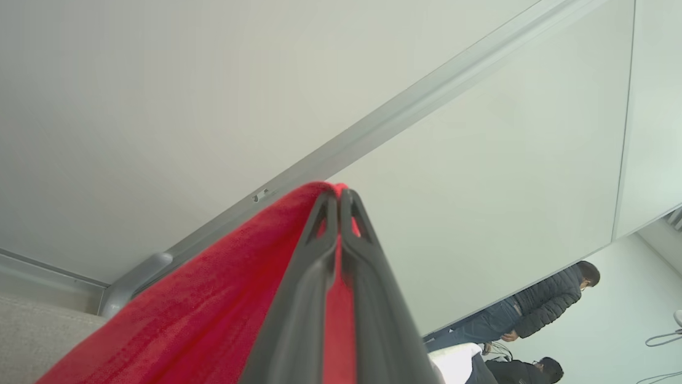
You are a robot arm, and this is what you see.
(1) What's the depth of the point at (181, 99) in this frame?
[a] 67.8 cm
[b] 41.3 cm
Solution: b
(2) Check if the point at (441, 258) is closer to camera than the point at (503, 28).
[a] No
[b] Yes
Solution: a
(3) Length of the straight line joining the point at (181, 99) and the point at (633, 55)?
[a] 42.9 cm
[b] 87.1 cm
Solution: b
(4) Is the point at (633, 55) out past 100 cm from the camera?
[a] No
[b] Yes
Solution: a
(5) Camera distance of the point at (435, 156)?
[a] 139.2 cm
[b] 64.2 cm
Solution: b
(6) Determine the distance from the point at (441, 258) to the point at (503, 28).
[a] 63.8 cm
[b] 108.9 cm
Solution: a
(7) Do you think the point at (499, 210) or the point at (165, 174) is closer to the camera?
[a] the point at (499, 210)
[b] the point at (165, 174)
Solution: b
